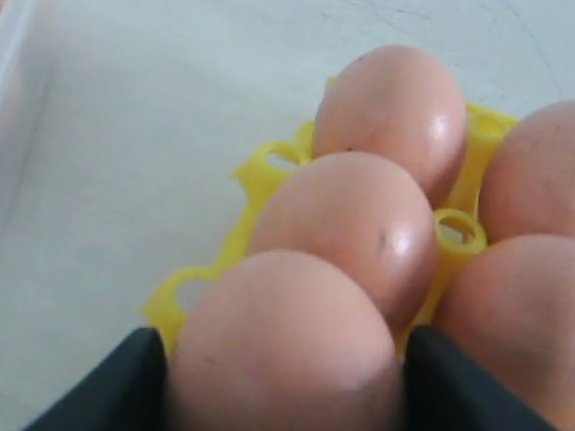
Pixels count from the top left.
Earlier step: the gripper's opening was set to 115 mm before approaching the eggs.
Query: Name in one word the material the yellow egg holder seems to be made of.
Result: Plastic
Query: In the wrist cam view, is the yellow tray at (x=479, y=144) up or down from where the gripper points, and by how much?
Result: up 29 mm
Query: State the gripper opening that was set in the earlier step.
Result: The gripper opening was set to 115 mm.
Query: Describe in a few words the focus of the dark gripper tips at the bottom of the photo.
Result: Blurry and out of focus
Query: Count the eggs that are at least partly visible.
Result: Five eggs
